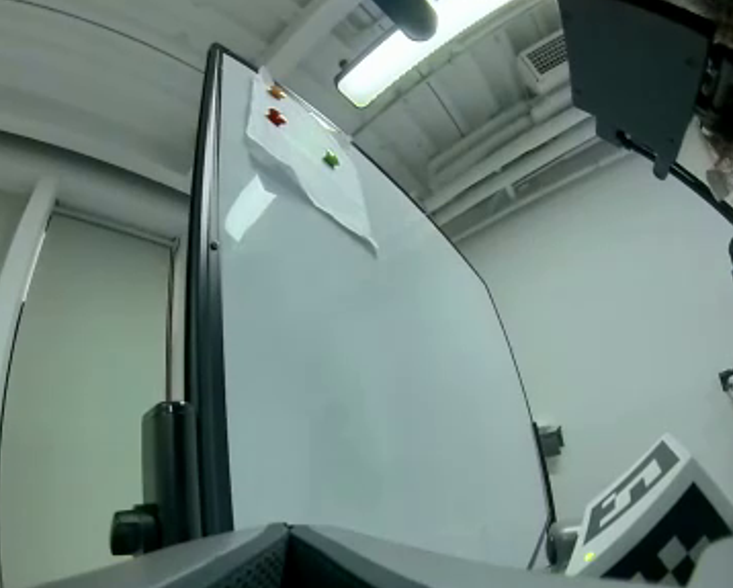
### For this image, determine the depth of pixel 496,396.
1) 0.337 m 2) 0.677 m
2

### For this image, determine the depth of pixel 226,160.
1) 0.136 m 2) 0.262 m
2

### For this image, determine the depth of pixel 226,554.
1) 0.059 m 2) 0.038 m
1

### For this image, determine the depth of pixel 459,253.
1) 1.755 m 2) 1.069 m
2

